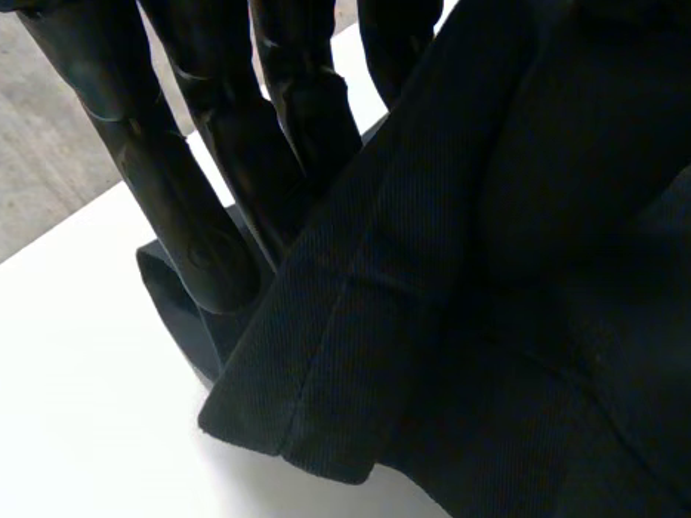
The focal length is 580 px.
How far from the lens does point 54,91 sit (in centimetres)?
57.8

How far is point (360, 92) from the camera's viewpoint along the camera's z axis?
430mm

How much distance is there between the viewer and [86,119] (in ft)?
1.958

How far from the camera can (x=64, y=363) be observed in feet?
0.887

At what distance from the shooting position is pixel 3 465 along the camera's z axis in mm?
217

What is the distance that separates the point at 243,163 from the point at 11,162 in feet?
1.707

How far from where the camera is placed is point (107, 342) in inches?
10.52

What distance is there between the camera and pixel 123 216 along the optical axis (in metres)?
0.460

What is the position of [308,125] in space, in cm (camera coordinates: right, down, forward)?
(-0.9, -3.2, 14.4)

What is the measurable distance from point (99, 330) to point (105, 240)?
15.8cm

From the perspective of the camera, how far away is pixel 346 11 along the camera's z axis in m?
0.762

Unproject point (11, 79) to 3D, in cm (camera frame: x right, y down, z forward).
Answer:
(-30.3, -16.3, 55.6)

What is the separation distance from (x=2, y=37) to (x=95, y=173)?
0.137m

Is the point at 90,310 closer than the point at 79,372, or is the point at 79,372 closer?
the point at 79,372

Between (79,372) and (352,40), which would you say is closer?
(79,372)

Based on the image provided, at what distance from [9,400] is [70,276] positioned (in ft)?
0.460
